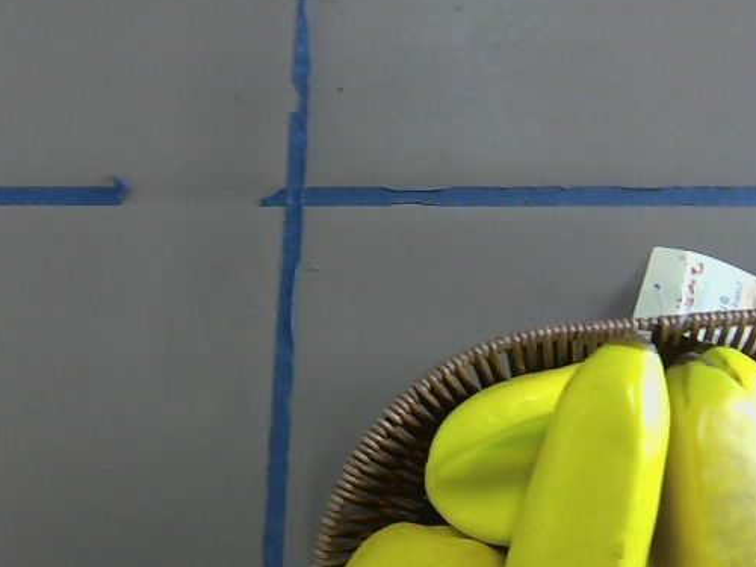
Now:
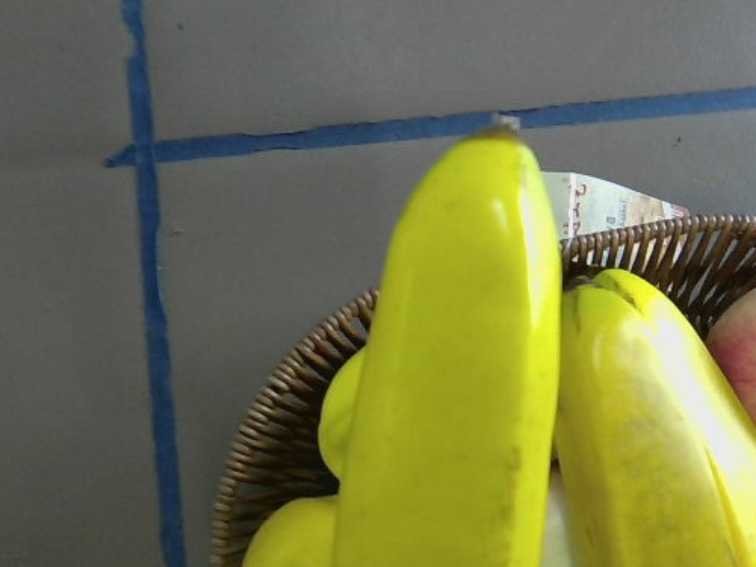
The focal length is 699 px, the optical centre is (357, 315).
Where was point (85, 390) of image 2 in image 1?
[216, 399]
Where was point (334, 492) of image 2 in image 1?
[433, 523]
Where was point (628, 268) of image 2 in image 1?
[738, 347]
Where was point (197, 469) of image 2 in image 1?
[305, 485]
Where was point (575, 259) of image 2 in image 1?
[687, 334]
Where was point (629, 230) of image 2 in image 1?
[743, 313]
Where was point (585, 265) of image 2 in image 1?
[697, 341]
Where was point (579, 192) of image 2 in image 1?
[696, 270]
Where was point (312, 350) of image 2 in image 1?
[427, 389]
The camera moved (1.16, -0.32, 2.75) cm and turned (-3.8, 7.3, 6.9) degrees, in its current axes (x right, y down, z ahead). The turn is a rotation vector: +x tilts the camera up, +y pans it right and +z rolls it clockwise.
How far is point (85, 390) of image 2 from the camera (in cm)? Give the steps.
Match in image 1: (216, 399)
Lens distortion: small
Corrected for the turn = (216, 399) rotated by (3.8, -7.3, -6.9) degrees = (131, 377)
Disparity in x = 131 − 85 = 46 px
Pixels from centre = 131 − 357 = -226 px
Depth = (focal length × move right − pixels from centre × move ahead) ÷ disparity = (699 × 1.16 − (-226) × 2.75) ÷ 46 = (810.84 − (-621.5)) ÷ 46 = 1432.34 ÷ 46 = 31.1 cm
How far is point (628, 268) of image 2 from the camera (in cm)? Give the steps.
Match in image 1: (738, 347)
Lens distortion: small
Corrected for the turn = (738, 347) rotated by (3.8, -7.3, -6.9) degrees = (628, 262)
Disparity in y = 262 − 268 = -6 px, too small to triangulate
Estimated depth ≈ 28.3 cm
